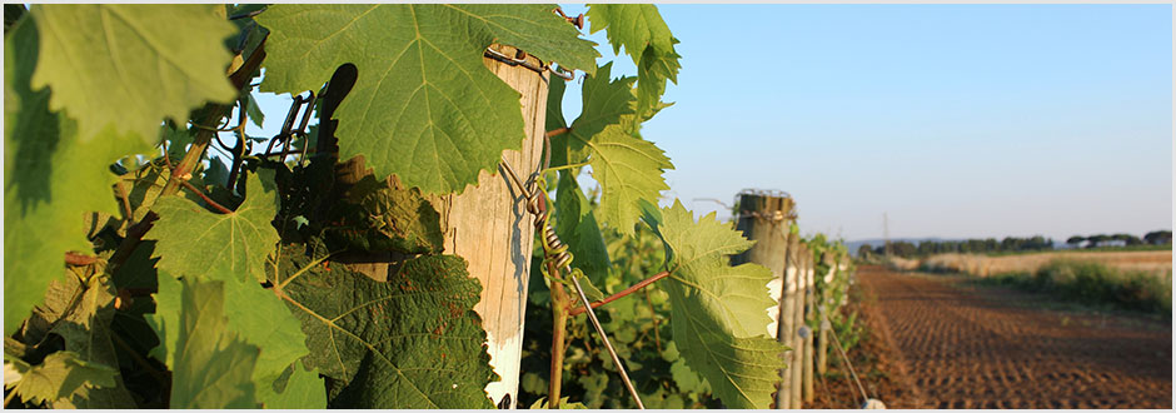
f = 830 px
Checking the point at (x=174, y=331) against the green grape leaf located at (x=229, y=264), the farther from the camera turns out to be the green grape leaf located at (x=229, y=264).
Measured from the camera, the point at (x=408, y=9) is 62 cm away.
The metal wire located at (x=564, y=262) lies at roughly 90 cm from the camera.
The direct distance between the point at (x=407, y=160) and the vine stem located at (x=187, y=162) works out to 21 cm.
